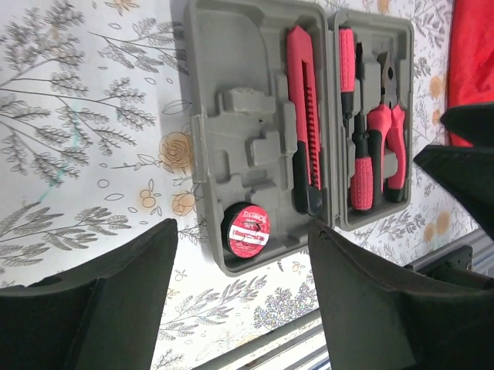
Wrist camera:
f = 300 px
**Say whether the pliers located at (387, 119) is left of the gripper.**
No

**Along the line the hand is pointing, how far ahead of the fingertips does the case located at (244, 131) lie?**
Roughly 0.101 metres.

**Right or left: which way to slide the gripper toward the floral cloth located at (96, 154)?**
Pretty sure it's left.

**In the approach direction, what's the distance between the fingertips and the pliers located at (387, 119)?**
About 0.165 metres, forward only.

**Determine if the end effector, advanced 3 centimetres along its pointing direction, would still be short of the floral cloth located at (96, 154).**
Yes

